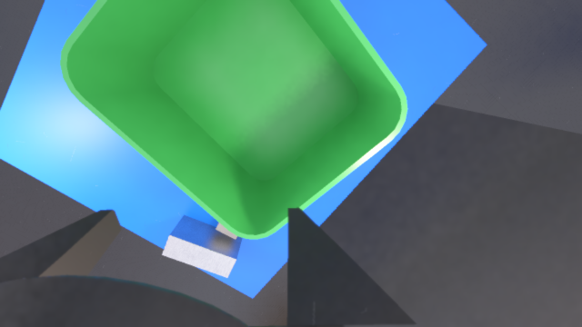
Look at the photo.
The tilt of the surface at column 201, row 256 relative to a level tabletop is 0°.
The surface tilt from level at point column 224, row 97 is 0°.
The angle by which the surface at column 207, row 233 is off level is 90°.
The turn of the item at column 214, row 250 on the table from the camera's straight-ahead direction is 62°.
